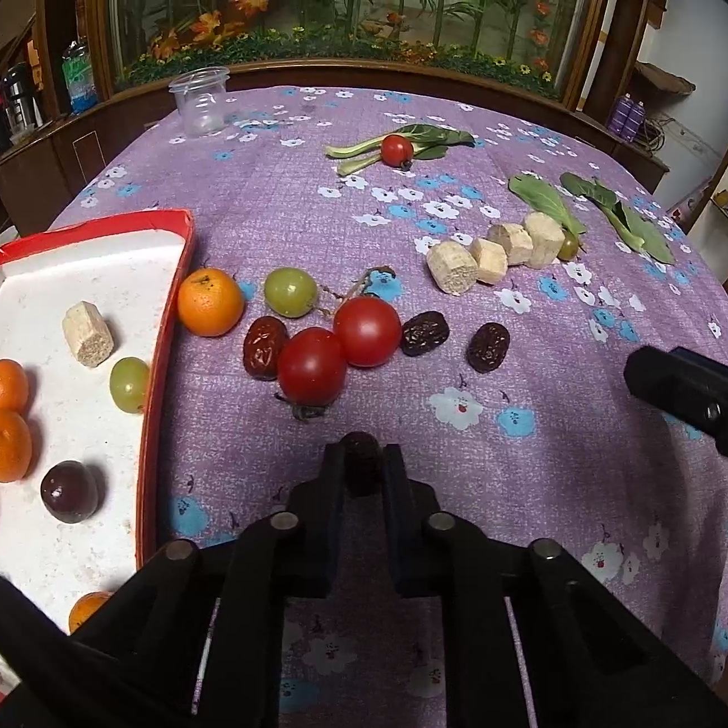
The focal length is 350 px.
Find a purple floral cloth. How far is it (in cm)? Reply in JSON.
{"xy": [542, 446], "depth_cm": 15.1}
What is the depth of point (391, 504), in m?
0.088
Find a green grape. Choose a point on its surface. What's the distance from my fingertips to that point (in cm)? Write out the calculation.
Where the fingertips would meet: at (361, 457), depth ≈ 13.1 cm
Green grape: at (290, 292), depth ≈ 16.6 cm
Ahead = object depth - fingertip depth = 16.6 - 13.1 = 3.5 cm
Right of the fingertips ≈ -3.5 cm
Down from the fingertips ≈ -7.2 cm
Total distance = √(ahead² + right² + down²) = √(3.5² + (-3.5)² + (-7.2)²) = 8.7 cm
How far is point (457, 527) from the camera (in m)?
0.075
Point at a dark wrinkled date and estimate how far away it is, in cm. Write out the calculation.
Position in the image: (427, 330)
Opposite edges: (400, 344), (446, 321)
Size in the image = √((446 - 400)² + (344 - 321)²) = 51 px
True size ≈ 2.6 cm
Depth = focal length × true size / size in the image = 350 × 2.6 / 51 = 17.8 cm
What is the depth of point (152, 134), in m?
0.326
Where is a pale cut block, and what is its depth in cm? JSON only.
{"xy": [452, 266], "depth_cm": 18.4}
